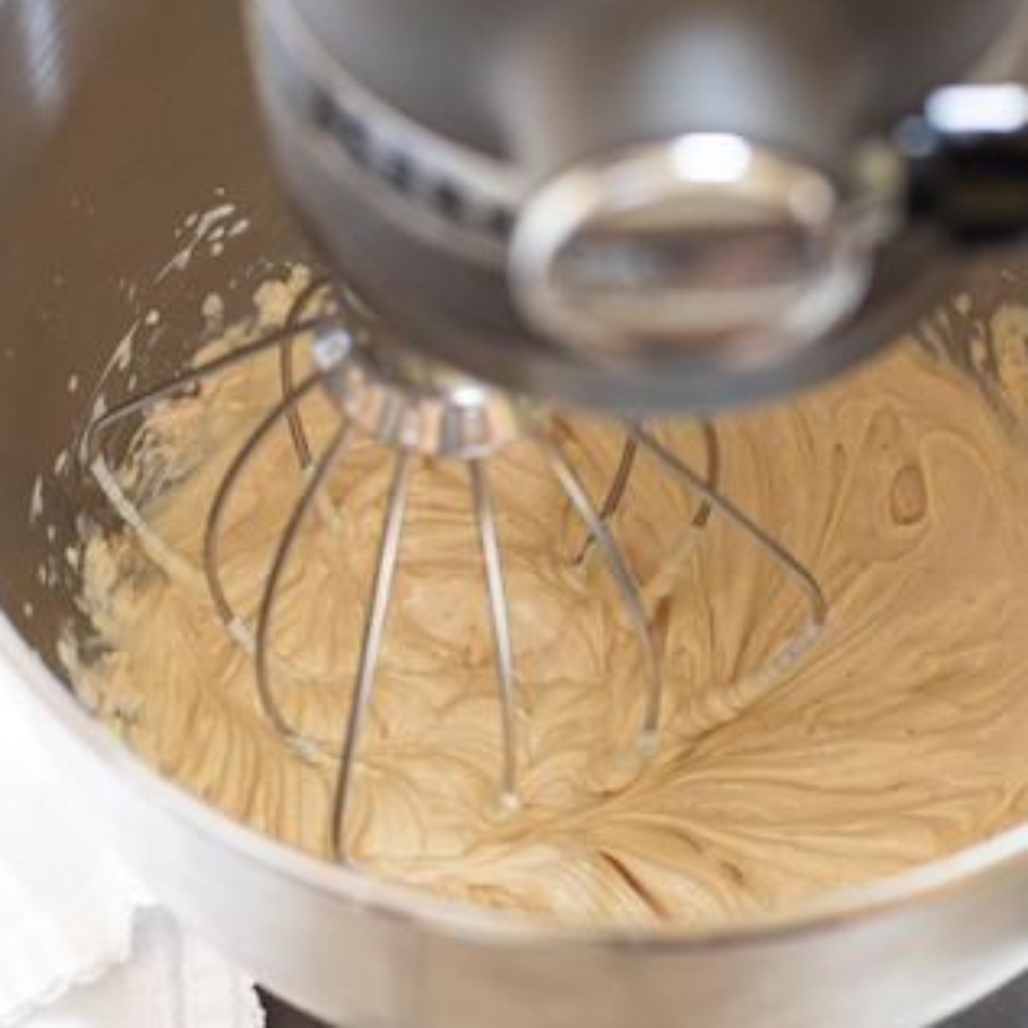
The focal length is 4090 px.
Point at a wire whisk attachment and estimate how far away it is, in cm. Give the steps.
Position in the image: (436, 488)
Edge pixels: (79, 436), (818, 630)
Size in the image = sqrt((818 - 79)^2 + (630 - 436)^2) = 764 px
Actual size: about 13.1 cm
Depth = focal length * actual size / size in the image = 4090 * 13.1 / 764 = 70.1 cm
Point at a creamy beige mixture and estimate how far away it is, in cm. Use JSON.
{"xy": [737, 753], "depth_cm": 68.5}
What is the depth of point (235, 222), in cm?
70.6
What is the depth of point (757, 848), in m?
0.67
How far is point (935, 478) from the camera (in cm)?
72.2
